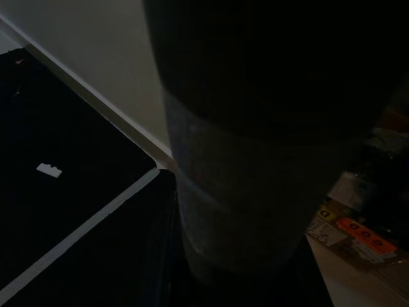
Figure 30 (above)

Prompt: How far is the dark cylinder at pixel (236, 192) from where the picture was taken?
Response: 5.3cm

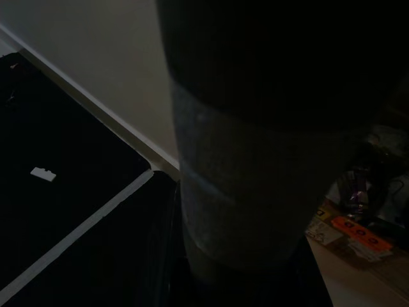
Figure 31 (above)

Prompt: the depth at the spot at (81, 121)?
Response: 91.4cm

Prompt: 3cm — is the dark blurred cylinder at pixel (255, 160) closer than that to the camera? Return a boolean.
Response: false

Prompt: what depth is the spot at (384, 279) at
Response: 71.0cm

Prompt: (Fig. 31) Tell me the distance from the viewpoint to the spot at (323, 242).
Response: 72.0cm

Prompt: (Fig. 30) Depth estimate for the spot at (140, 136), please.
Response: 84.5cm

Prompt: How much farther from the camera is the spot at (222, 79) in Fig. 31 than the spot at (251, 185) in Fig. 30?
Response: 2.6cm

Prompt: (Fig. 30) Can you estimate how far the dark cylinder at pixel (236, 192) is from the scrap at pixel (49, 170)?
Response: 90.6cm

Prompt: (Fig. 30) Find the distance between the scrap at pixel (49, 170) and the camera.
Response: 80.4cm

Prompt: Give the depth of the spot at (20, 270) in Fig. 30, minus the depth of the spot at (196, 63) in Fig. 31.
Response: 56.9cm

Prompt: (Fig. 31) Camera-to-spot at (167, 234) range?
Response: 6.8cm

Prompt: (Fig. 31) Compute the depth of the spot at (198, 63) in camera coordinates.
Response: 7.9cm

